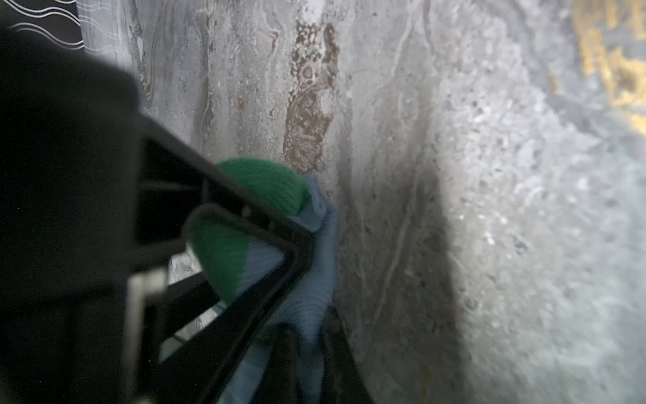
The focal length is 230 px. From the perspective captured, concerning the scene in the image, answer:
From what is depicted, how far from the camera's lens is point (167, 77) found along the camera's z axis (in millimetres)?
195

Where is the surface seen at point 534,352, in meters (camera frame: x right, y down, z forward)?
(0.059, 0.041, 0.062)

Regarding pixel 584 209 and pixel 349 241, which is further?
pixel 349 241

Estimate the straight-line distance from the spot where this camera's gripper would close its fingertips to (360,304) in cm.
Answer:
2.0

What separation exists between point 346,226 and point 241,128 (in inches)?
3.32

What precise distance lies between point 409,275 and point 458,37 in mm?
71

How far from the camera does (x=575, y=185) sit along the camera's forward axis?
0.05 metres

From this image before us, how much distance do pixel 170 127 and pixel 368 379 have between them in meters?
0.23

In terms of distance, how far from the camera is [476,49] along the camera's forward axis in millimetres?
61

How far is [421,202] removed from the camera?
0.07 metres

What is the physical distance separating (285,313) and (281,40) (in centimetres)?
10.9

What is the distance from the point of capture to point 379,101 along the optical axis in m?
0.08

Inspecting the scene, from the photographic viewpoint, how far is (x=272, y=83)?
4.44 inches

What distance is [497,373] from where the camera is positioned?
0.07 metres

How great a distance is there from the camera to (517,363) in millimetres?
64

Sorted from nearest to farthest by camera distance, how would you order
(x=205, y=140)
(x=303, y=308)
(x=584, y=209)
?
1. (x=584, y=209)
2. (x=303, y=308)
3. (x=205, y=140)

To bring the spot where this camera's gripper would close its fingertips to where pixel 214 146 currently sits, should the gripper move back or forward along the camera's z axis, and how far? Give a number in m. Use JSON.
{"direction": "forward", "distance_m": 0.064}

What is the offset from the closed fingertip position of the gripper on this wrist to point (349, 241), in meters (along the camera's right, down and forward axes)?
(0.014, -0.031, 0.002)

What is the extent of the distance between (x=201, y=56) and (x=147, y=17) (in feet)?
0.36

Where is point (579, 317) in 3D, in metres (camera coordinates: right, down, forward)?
(0.064, 0.029, 0.055)

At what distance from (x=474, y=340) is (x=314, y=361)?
51 mm

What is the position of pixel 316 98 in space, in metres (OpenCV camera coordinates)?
(-0.001, -0.036, 0.097)

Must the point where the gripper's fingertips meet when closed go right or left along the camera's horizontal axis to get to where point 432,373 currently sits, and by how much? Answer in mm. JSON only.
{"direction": "right", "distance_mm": 42}

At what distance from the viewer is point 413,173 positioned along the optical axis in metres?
0.07

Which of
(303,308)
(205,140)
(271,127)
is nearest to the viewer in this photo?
(303,308)

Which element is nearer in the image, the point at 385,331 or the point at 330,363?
the point at 330,363

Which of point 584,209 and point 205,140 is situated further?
point 205,140
